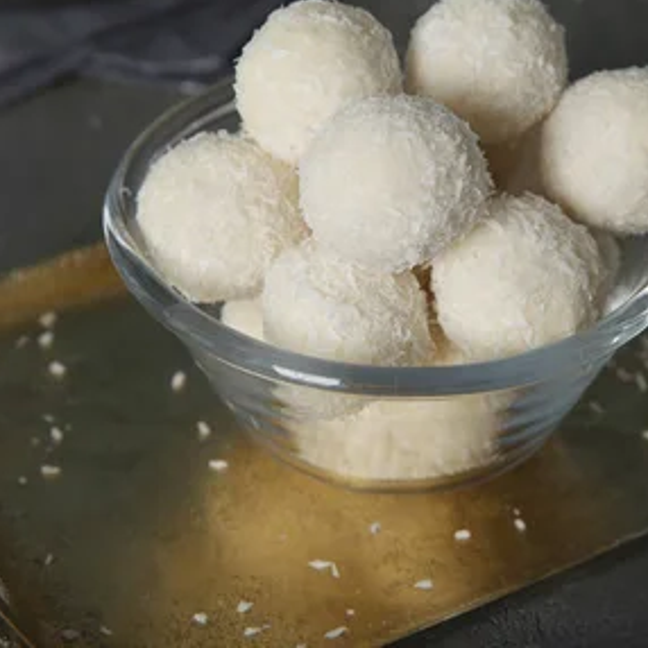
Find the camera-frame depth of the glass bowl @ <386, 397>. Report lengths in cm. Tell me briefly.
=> It's about 38.4 centimetres away.
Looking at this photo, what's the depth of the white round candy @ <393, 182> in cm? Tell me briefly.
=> The white round candy @ <393, 182> sits about 38.3 centimetres away.
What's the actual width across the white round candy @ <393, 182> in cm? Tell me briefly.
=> Roughly 3.1 centimetres.
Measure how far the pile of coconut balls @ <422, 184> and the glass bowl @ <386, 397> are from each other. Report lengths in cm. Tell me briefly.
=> Approximately 3.6 centimetres.
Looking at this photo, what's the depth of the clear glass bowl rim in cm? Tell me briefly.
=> Roughly 38.2 centimetres.
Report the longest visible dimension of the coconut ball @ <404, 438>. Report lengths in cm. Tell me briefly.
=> I'd say 3.5 centimetres.
